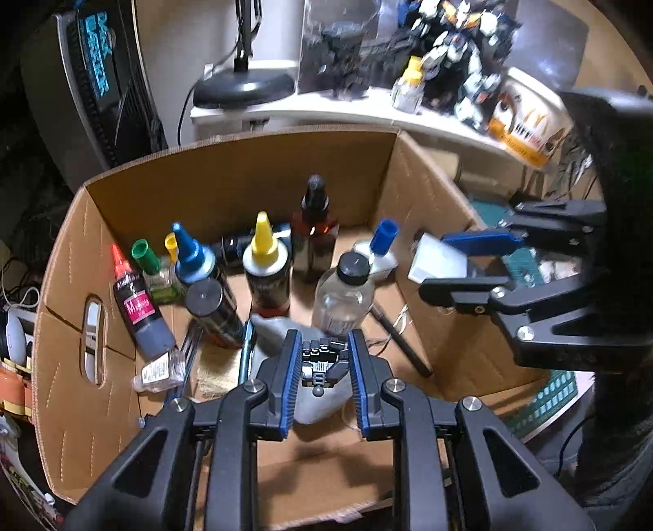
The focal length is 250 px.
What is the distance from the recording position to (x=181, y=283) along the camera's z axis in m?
0.184

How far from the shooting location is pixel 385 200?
0.290 metres

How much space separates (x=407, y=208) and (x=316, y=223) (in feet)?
0.346

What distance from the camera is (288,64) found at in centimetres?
30.8

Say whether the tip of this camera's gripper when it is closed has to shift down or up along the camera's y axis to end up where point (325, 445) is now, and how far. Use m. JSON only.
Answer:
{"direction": "down", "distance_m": 0.132}

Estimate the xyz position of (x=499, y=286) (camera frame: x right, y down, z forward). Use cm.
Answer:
(8.4, 0.6, 10.1)

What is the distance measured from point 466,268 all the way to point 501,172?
0.504m

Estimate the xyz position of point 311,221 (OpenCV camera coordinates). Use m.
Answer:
(-0.012, -0.044, 0.207)

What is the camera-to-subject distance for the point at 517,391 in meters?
0.130

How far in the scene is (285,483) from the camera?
179mm

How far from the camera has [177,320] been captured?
24.8 cm

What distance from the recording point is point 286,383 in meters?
0.081

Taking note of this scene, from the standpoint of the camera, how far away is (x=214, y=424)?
0.061 meters

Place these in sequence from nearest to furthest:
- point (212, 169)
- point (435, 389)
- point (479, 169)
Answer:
point (212, 169) → point (435, 389) → point (479, 169)

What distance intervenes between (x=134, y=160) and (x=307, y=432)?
1.309ft

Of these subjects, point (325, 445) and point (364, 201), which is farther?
point (364, 201)

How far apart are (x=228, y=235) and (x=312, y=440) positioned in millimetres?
238

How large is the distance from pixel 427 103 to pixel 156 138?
440mm

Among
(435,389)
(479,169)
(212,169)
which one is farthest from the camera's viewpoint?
(479,169)

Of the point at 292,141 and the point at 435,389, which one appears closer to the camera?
the point at 292,141

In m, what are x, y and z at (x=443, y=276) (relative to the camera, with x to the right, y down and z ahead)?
(0.068, 0.002, 0.136)

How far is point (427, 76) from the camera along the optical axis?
27.7 centimetres

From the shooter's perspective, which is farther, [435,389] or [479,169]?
[479,169]

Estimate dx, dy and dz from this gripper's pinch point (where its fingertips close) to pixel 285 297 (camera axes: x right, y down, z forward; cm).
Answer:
(-3.9, -1.2, 10.8)

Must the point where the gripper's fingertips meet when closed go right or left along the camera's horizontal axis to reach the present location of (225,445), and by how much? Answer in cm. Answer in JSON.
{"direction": "left", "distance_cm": 2.5}

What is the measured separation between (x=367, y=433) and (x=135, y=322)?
0.765 feet

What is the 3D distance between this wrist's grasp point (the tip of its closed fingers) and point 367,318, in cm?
15.6
